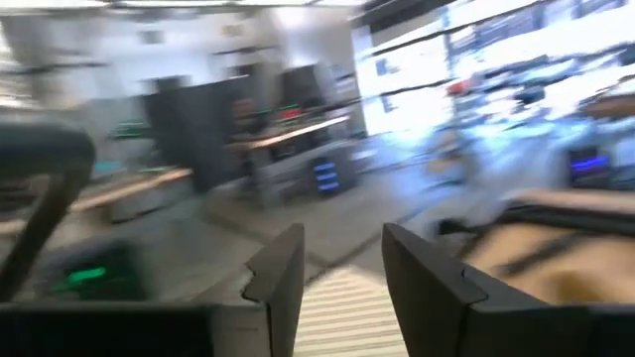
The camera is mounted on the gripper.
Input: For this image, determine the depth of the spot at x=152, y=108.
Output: 346.5 cm
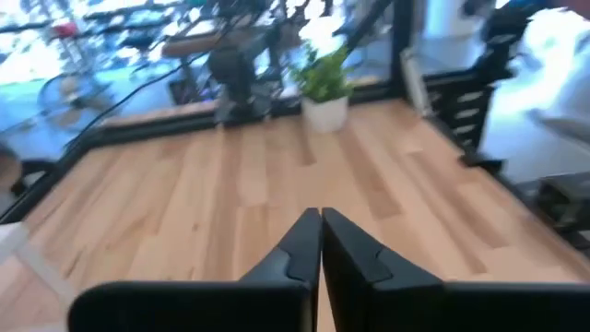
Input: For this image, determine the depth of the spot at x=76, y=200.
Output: 50.4 cm
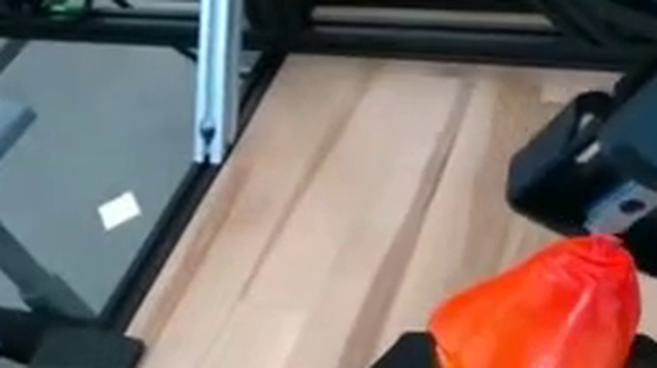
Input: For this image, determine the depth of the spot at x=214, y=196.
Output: 51.4 cm
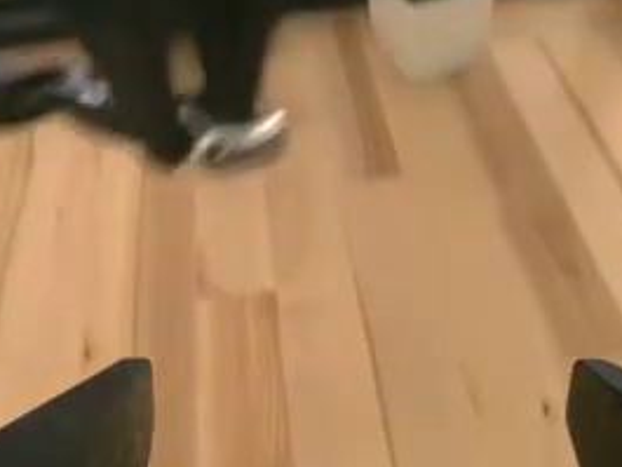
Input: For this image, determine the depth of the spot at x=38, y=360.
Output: 39.5 cm
